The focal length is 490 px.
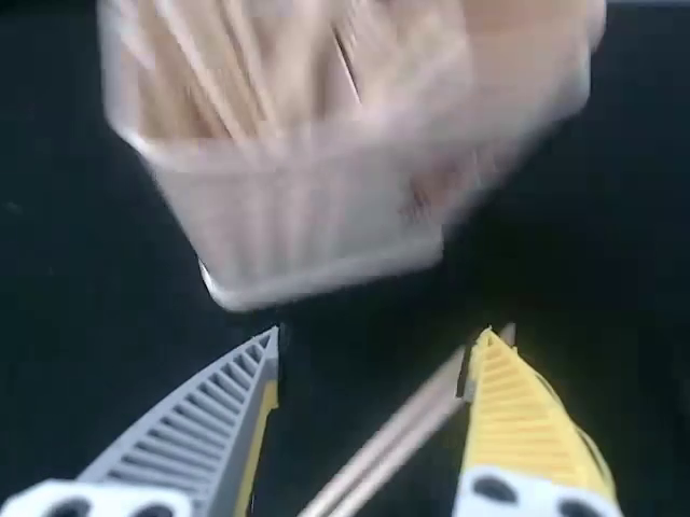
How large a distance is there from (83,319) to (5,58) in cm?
30.0

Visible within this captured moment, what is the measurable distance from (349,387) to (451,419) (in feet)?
0.208

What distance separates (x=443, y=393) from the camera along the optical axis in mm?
300

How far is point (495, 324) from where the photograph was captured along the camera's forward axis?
1.070 feet

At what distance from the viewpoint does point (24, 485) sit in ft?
0.869

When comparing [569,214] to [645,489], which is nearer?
[645,489]

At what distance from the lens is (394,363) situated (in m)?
0.309

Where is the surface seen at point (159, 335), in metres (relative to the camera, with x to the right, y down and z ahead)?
(-0.119, 0.050, 0.313)

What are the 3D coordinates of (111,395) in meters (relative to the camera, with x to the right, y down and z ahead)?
(-0.139, 0.083, 0.291)

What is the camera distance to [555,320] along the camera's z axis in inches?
13.00

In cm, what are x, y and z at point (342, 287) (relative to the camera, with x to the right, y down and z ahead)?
(-0.2, 2.1, 33.7)

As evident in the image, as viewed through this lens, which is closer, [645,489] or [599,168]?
[645,489]

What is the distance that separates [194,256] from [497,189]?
0.239m

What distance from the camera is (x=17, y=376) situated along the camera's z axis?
0.296 meters

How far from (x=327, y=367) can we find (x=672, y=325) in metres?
0.236

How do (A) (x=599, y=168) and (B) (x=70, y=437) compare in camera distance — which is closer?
(B) (x=70, y=437)

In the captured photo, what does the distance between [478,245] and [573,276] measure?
69 mm

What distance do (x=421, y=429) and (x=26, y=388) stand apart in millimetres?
237

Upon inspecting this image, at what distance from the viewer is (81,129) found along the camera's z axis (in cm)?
40.6

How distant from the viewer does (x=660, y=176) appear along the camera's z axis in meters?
0.403

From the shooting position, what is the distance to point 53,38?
0.471 metres
